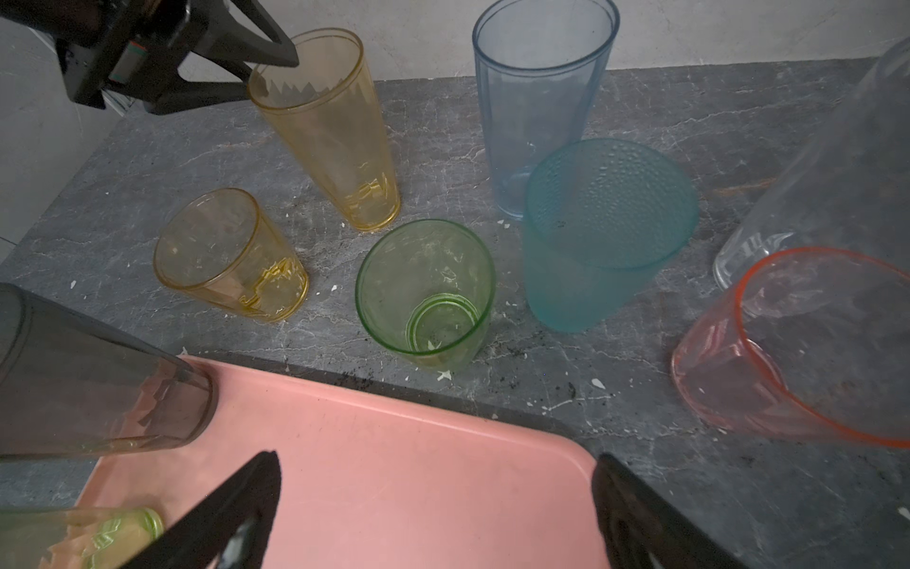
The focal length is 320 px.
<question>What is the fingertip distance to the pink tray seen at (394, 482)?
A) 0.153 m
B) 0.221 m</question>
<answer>A</answer>
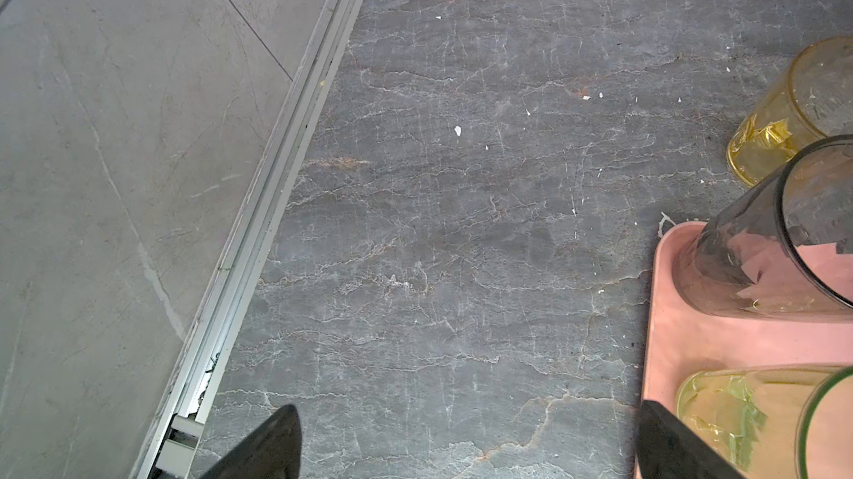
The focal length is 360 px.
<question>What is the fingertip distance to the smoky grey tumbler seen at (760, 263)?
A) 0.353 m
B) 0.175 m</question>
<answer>B</answer>
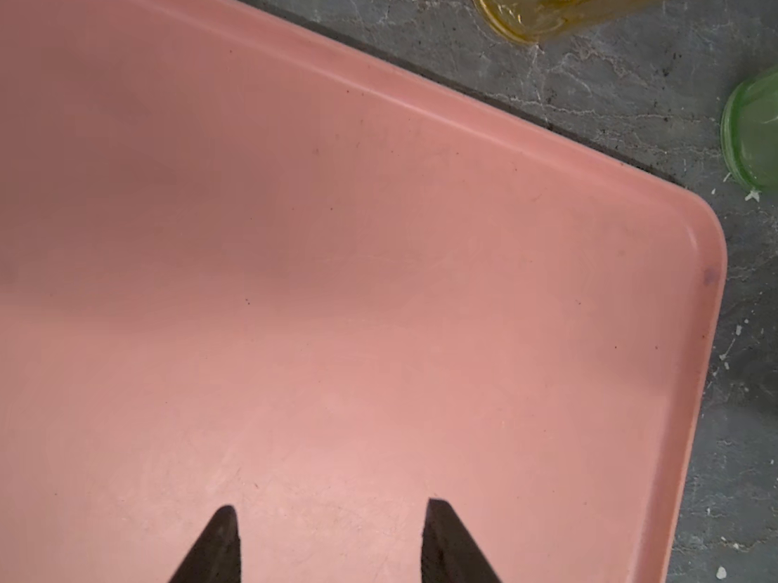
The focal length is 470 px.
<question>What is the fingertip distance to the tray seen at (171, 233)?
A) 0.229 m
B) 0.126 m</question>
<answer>B</answer>
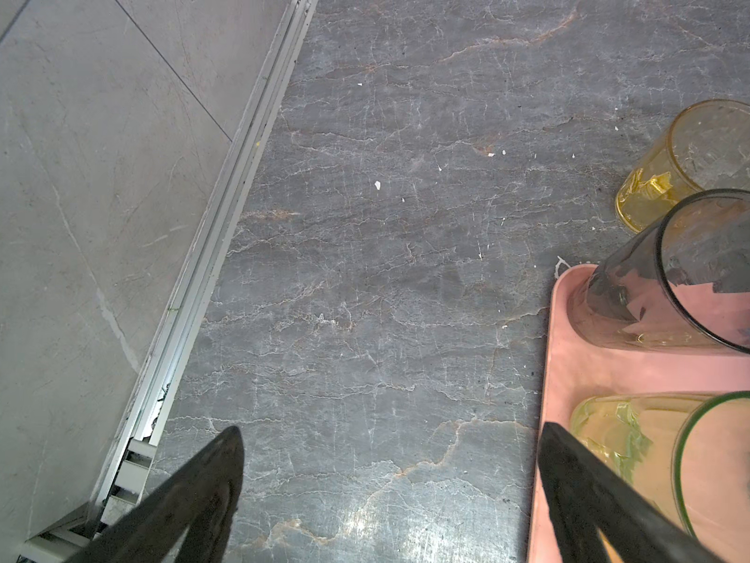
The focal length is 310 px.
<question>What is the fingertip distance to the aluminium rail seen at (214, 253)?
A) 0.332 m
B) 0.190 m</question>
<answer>A</answer>
